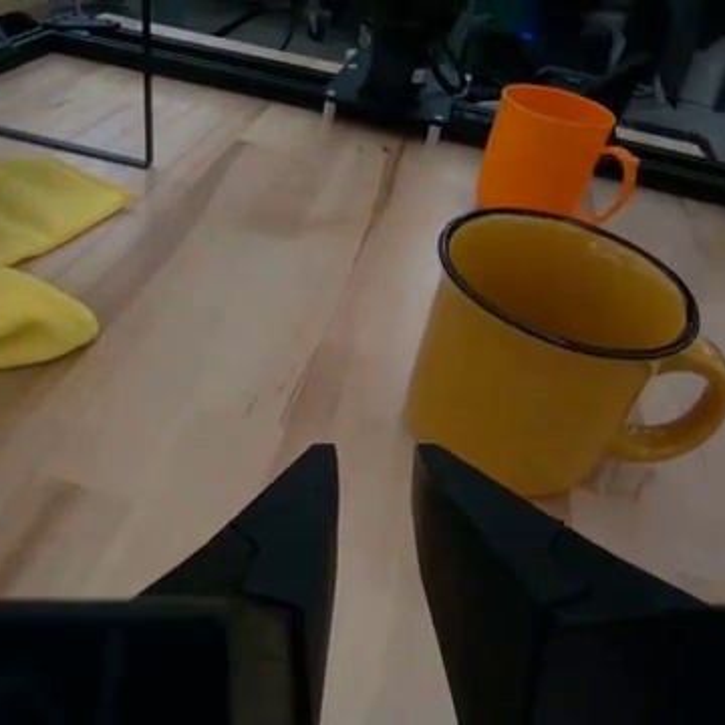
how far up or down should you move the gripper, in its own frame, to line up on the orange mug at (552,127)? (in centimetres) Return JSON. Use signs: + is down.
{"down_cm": -6.0}
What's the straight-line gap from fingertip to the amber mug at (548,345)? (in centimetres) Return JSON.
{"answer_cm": 15.9}
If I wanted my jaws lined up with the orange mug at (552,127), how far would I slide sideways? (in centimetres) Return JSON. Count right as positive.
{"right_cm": 15.3}
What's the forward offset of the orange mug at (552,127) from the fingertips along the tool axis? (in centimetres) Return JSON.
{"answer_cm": 40.8}
